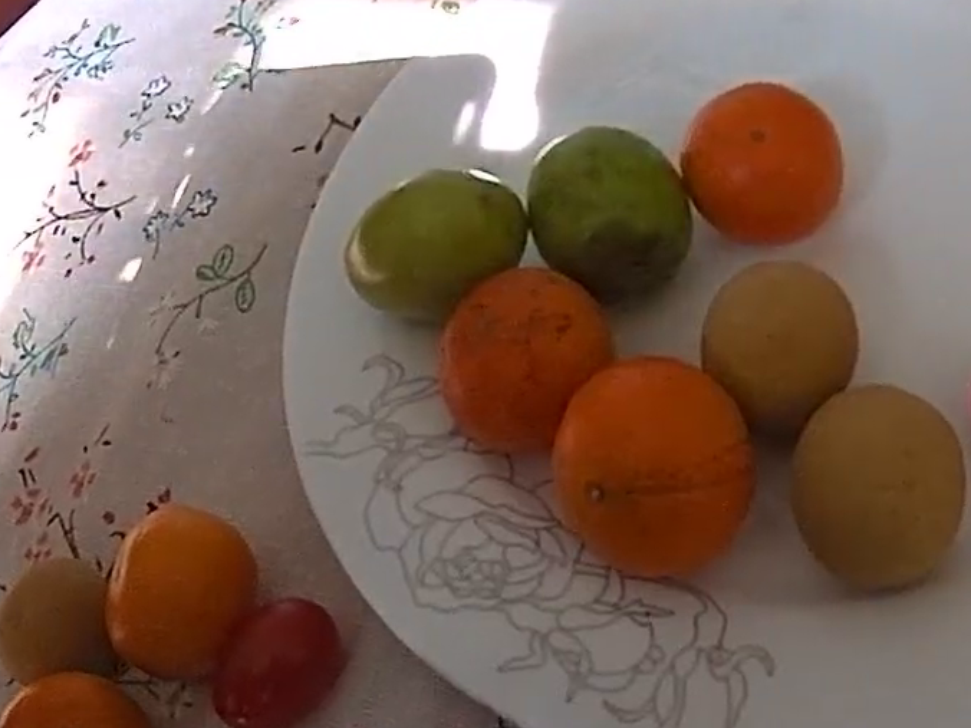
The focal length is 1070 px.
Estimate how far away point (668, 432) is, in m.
0.154
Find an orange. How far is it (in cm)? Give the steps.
Location: (655, 458)
Opposite edges: (653, 358), (653, 575)
Size in the image = 575 - 358 = 217 px
True size ≈ 3.3 cm
Depth = focal length * true size / size in the image = 1070 * 3.3 / 217 = 16.3 cm
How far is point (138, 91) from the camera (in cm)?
30.4
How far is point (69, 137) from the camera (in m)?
0.306
